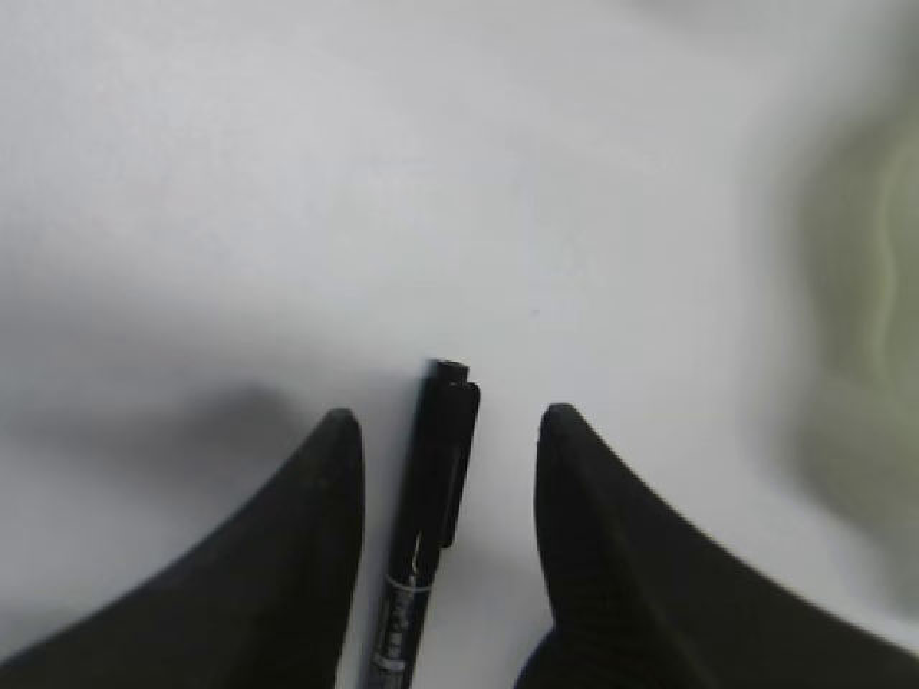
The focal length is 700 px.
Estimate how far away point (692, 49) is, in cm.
17.5
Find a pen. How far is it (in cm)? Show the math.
Pixel: (428, 518)
Edge pixels: (394, 522), (453, 534)
Size in pixels = √((453 − 394)² + (534 − 522)²) = 60 px
True size ≈ 1.4 cm
Depth = focal length × true size / size in pixels = 700 × 1.4 / 60 = 16.3 cm
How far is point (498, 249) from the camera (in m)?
0.162
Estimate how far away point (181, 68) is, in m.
0.137
